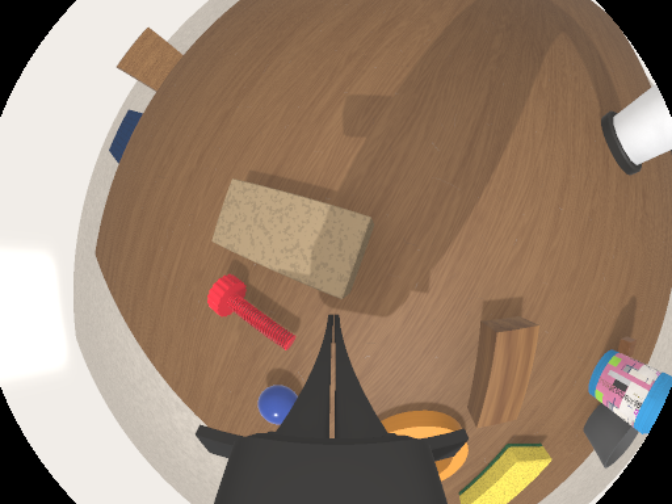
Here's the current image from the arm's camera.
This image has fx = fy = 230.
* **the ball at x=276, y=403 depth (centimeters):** 15.7
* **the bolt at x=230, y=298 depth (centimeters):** 17.9
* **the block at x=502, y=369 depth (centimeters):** 11.8
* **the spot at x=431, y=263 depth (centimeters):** 16.6
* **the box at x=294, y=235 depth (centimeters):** 15.7
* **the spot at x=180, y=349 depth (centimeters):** 23.0
